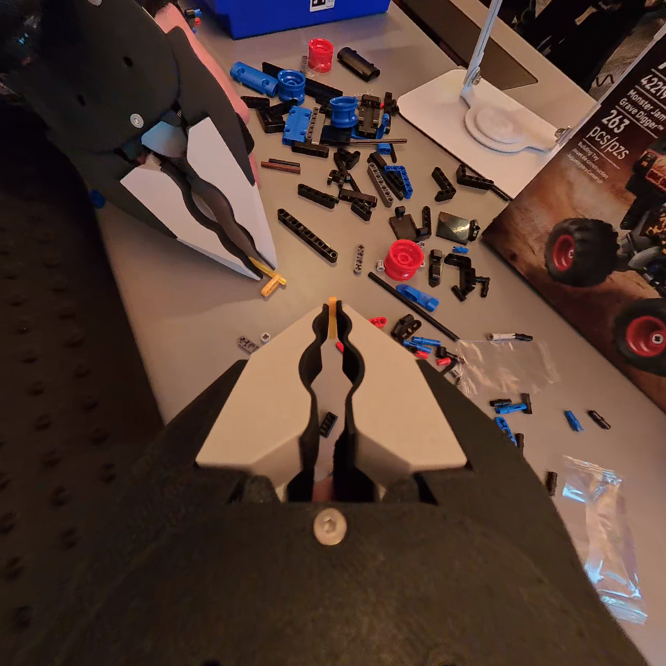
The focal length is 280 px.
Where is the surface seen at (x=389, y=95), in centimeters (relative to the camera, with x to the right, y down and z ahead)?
(7.0, -29.3, 34.5)

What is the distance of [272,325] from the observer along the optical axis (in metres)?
0.220

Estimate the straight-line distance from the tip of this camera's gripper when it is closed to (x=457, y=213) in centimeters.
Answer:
22.3

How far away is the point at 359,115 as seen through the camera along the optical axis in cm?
31.5

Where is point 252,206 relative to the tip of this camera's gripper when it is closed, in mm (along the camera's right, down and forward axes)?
(-54, -70, 34)

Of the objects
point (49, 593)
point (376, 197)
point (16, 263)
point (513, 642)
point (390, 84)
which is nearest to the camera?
point (513, 642)

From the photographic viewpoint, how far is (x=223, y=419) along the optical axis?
0.240ft

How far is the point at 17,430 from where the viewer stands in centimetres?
15.5

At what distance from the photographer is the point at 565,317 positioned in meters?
0.256

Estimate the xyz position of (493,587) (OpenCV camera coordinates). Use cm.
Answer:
(2.5, 3.9, 4.3)

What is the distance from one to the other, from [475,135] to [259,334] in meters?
0.351

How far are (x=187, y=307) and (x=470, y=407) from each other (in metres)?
0.209

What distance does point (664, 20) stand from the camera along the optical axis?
2178 mm

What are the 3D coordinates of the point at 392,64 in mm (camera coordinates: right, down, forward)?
(82, -370, 385)

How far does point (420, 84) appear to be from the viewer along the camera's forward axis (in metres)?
0.375

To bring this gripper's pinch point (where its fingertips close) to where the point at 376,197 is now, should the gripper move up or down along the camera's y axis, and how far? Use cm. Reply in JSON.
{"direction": "up", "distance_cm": 12.0}

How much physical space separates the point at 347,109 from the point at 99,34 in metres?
0.232

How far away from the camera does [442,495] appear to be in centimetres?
5.8

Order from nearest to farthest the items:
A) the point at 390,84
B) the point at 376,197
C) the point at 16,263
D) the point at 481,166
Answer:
the point at 16,263 < the point at 376,197 < the point at 481,166 < the point at 390,84

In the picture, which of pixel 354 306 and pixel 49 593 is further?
pixel 354 306

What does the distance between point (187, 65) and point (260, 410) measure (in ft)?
0.582

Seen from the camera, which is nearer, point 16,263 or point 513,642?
point 513,642

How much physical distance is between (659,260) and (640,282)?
0.019 m

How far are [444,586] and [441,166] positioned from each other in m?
0.376

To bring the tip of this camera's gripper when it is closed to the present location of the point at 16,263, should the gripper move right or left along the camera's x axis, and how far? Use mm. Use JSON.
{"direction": "left", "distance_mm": 216}

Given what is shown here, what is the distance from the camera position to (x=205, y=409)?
7.6 cm

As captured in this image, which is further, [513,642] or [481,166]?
[481,166]
